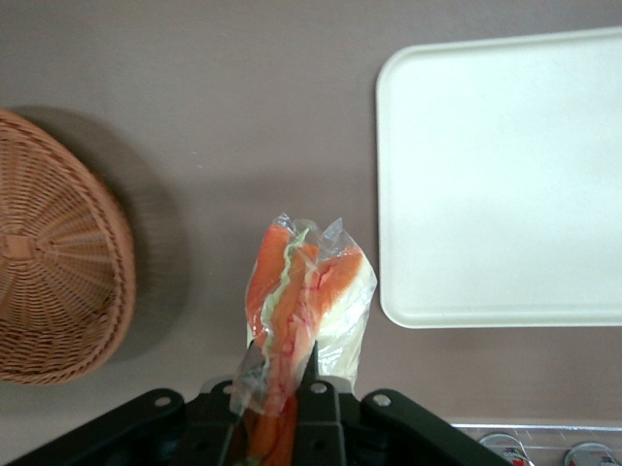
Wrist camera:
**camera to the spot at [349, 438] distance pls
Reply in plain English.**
Seen from the camera, the spot at [349, 438] lies at a depth of 0.106 m.

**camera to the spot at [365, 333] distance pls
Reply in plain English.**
Seen from the camera, the spot at [365, 333] lies at a depth of 0.412 m.

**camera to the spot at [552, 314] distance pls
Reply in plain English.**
Seen from the camera, the spot at [552, 314] lies at a depth of 0.382 m.

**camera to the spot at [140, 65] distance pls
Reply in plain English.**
Seen from the camera, the spot at [140, 65] lies at a depth of 0.349 m.

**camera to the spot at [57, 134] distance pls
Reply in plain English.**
Seen from the camera, the spot at [57, 134] lies at a depth of 0.376 m.

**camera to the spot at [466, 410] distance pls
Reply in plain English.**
Seen from the camera, the spot at [466, 410] lies at a depth of 0.429 m.

